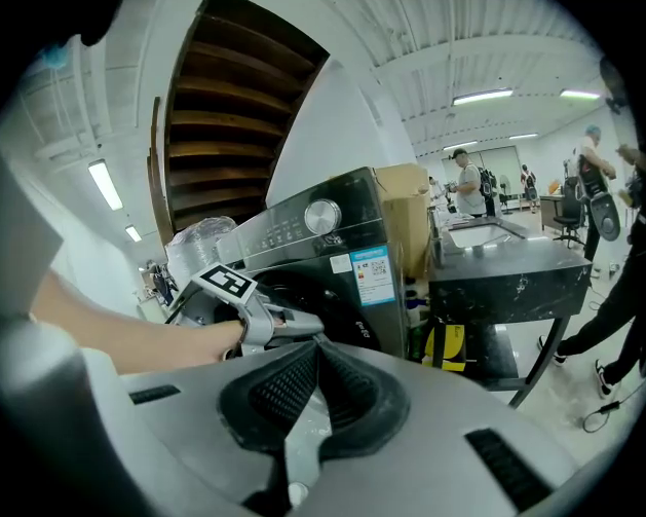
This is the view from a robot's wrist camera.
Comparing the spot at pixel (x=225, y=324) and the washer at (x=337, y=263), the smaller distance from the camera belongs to the spot at pixel (x=225, y=324).
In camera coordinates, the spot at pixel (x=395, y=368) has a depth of 0.065 m.
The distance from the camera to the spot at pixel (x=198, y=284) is 0.134 m.
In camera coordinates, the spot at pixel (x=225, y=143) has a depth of 1.164 m.
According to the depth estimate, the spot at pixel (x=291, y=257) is 0.339 m from the camera.
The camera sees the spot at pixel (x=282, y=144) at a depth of 1.556 m.
